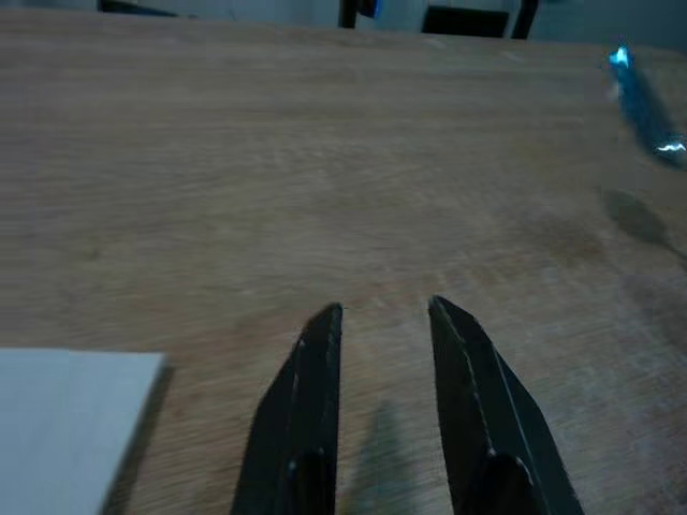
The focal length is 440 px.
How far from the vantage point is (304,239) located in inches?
7.95

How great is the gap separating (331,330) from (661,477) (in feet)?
0.403

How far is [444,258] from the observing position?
0.206 meters

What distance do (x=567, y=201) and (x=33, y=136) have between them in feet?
1.016

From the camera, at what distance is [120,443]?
11.6 centimetres

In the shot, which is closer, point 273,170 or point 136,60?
point 273,170

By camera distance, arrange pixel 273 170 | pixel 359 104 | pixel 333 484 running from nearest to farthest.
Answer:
pixel 333 484 → pixel 273 170 → pixel 359 104

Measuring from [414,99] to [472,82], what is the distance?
96 millimetres

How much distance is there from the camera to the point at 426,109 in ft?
1.146

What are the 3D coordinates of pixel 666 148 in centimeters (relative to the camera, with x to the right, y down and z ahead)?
(15.3, -5.3, 20.7)

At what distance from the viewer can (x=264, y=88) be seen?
33.7 centimetres

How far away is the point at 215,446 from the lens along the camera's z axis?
0.407 feet

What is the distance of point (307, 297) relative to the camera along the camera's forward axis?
17.4cm

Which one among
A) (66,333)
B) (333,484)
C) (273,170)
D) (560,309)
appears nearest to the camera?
(333,484)

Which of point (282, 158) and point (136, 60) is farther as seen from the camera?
point (136, 60)

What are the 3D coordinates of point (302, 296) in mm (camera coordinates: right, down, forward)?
(-18, 16, 174)

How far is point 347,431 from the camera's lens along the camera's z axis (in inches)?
5.23

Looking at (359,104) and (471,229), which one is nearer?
(471,229)

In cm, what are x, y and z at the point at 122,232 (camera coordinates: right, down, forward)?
(-9.7, -1.1, 18.8)

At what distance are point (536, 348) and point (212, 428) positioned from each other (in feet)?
0.402

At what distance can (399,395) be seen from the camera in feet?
0.476

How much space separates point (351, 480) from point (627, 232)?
215 millimetres

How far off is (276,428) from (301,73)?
14.10 inches
